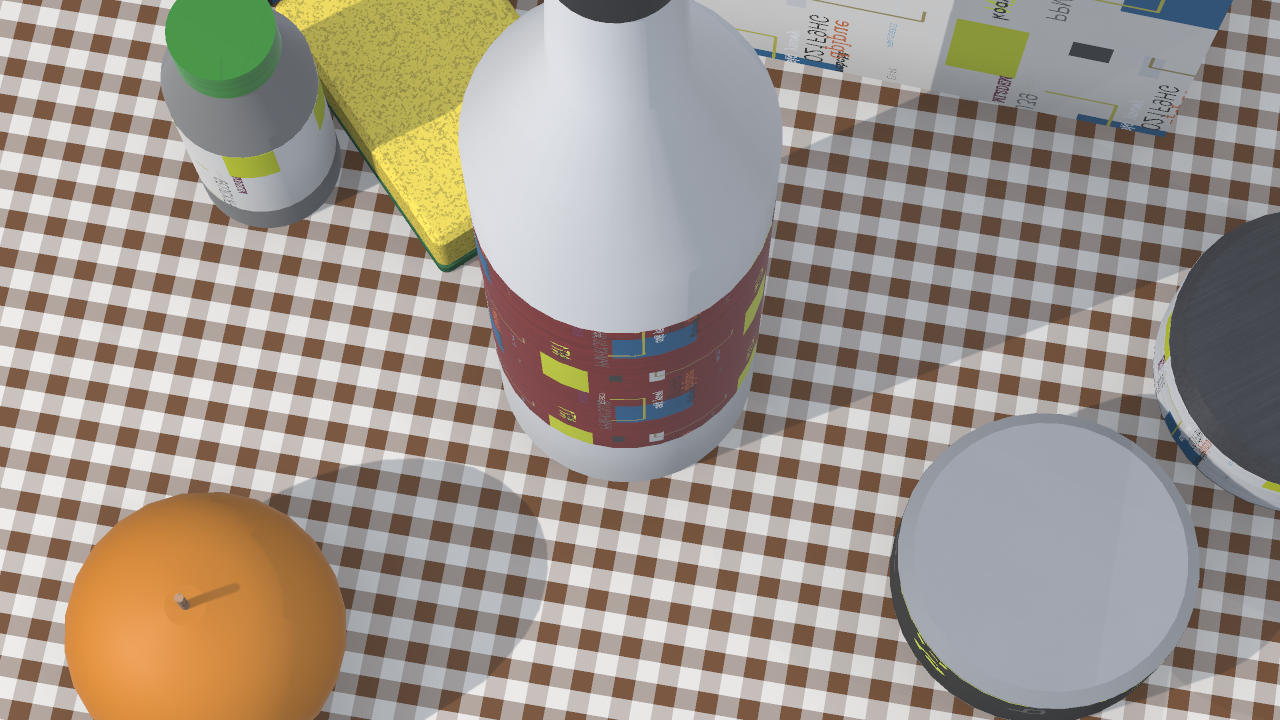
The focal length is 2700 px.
<question>What's the camera's distance to the bottle at pixel (250,110) in millimetres? A rough figure will do.</question>
<answer>747</answer>
<question>How far is the can at pixel (1043,567) away from the bottle at pixel (250,110) in millimetres? A rough figure will do.</question>
<answer>255</answer>
<question>Depth-wise, the can at pixel (1043,567) or the surface at (601,163): which comes first?</question>
<answer>surface at (601,163)</answer>
<question>If I'm looking through this camera, how far away is the surface at (774,273) in millimetres? A rough figure will do.</question>
<answer>818</answer>
<question>How far away does the surface at (1274,414) sit from the point where this was shot in millimetres? A rough figure will do.</question>
<answer>769</answer>
<question>please estimate depth for the surface at (1006,603)
Measure in millimetres. A rough figure will do.</question>
<answer>753</answer>
<question>Camera-to-surface at (156,453) range in millimetres? A rough figure will do.</question>
<answer>803</answer>
